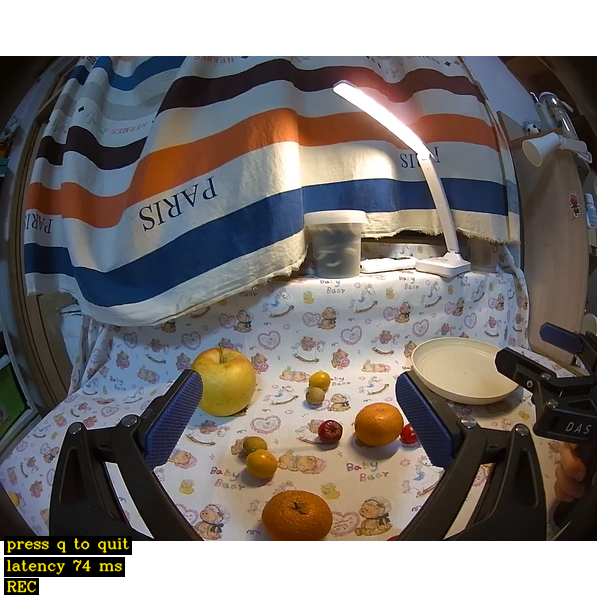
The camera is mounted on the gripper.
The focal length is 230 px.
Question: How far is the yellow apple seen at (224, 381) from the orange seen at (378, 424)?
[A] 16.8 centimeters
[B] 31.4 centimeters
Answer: A

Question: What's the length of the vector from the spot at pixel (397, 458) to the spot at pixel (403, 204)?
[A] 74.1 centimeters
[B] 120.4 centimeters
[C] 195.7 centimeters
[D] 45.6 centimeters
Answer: D

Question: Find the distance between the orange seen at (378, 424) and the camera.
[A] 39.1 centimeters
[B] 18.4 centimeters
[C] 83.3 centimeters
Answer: B

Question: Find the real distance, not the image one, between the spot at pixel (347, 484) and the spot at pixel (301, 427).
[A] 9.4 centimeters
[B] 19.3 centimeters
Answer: A

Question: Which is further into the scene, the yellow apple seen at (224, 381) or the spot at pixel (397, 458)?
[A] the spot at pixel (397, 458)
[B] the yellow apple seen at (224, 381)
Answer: B

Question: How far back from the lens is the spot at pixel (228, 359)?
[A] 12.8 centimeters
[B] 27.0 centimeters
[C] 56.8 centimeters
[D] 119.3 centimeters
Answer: B

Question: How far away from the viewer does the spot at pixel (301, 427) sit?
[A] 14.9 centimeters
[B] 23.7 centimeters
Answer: B

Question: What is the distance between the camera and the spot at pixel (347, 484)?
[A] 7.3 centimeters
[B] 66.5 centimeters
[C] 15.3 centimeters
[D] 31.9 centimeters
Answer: C

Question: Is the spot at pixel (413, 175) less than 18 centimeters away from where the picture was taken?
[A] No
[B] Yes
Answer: A

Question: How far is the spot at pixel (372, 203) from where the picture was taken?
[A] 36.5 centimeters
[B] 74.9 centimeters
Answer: A

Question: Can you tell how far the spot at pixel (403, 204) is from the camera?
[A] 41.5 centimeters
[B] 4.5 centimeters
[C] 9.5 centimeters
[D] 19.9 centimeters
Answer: A

